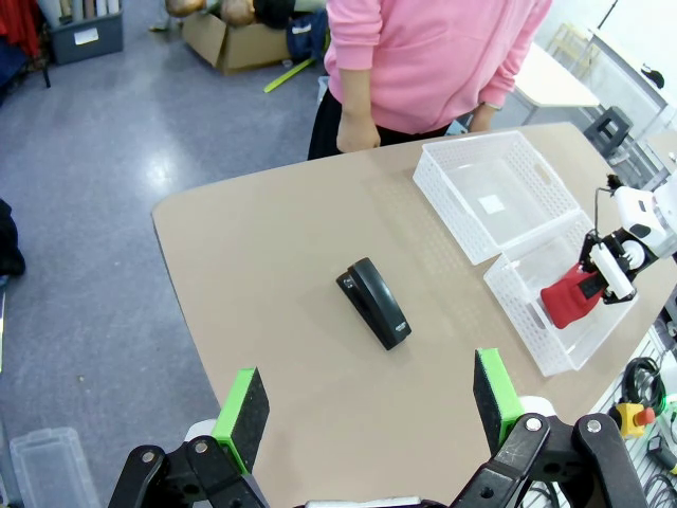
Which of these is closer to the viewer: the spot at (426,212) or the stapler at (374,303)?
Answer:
The stapler at (374,303)
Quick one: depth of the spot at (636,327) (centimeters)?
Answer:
Around 64.3 centimeters
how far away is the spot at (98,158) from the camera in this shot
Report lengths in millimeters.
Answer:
Around 1579 millimeters
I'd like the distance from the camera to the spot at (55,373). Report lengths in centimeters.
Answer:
Around 106.3 centimeters
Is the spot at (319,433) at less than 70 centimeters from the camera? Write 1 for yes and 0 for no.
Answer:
1
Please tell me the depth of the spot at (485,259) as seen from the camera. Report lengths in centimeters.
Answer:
Around 57.3 centimeters
